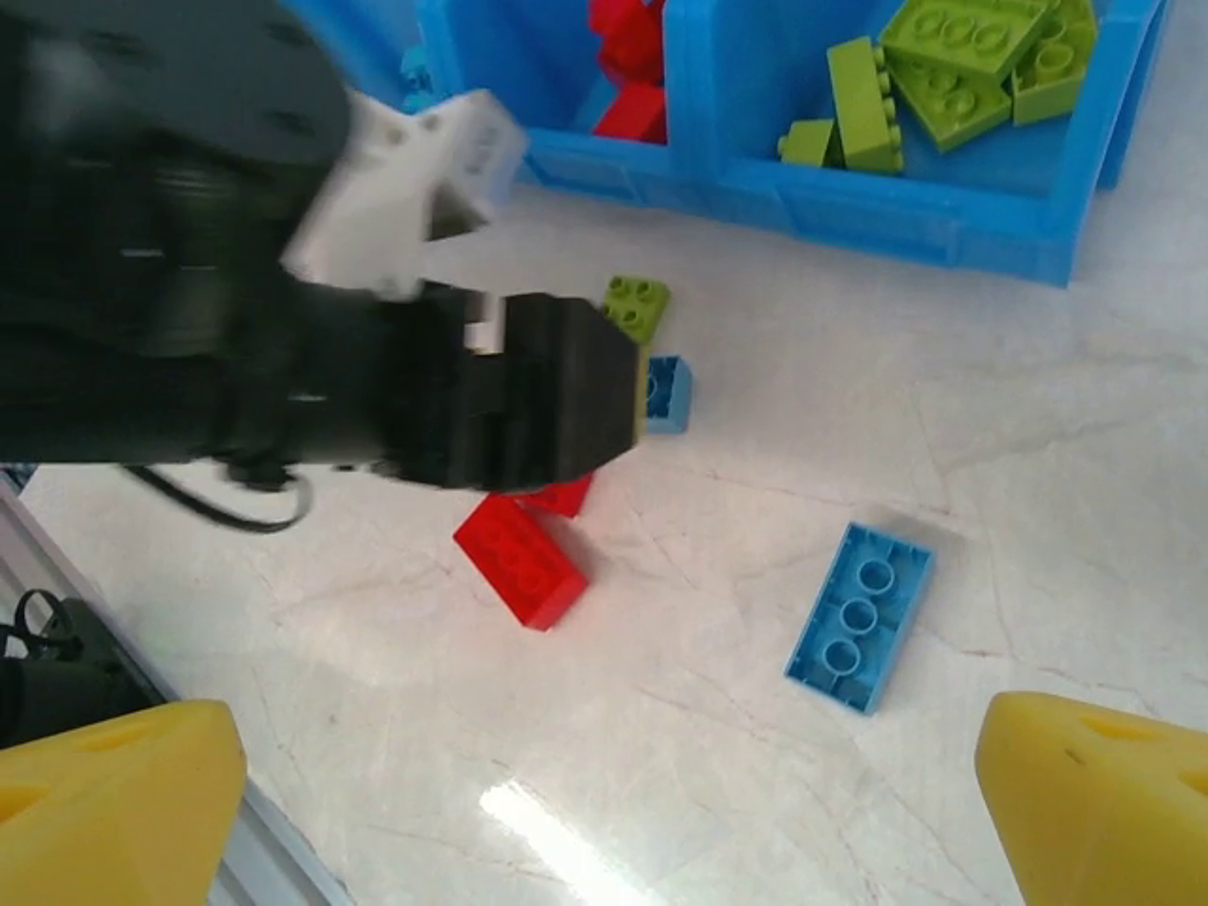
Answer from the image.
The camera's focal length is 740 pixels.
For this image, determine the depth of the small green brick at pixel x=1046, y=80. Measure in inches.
12.1 inches

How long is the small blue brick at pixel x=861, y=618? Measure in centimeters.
6.1 centimeters

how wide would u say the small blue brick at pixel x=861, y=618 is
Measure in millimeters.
33 millimeters

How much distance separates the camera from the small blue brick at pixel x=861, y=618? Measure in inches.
10.7 inches

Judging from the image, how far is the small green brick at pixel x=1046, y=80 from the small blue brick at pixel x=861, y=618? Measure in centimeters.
23.7 centimeters

